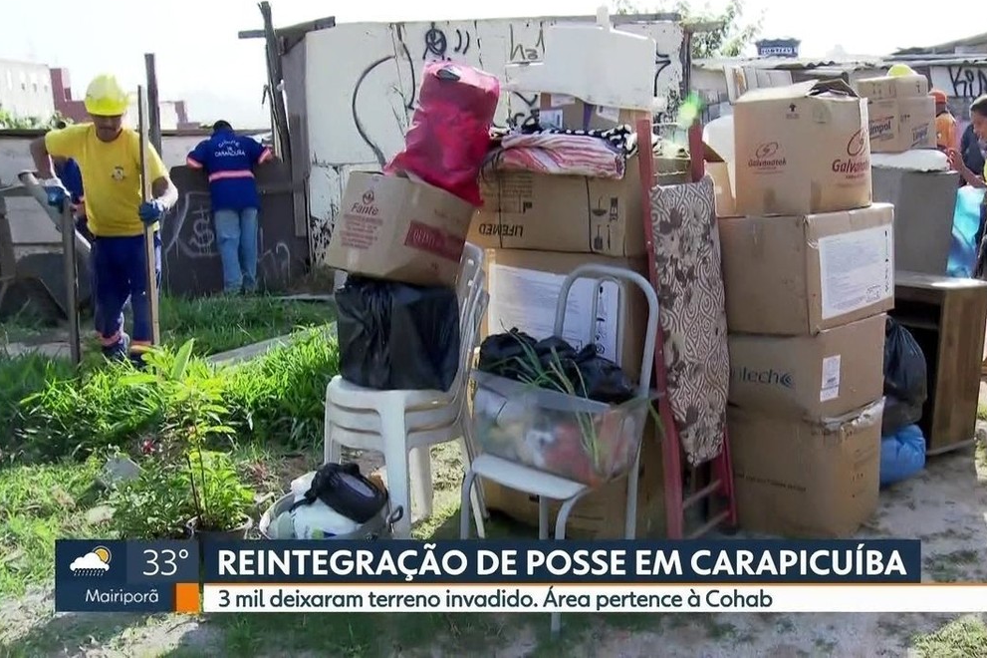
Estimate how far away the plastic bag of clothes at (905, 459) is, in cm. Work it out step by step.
Edge pixels: (902, 427), (902, 481)
Real size: about 23.2 cm
Apparent size = 481 - 427 = 54 px
Focal length: about 980 px
Distance from the camera = focal length * real size / apparent size = 980 * 23.2 / 54 = 421.0 cm
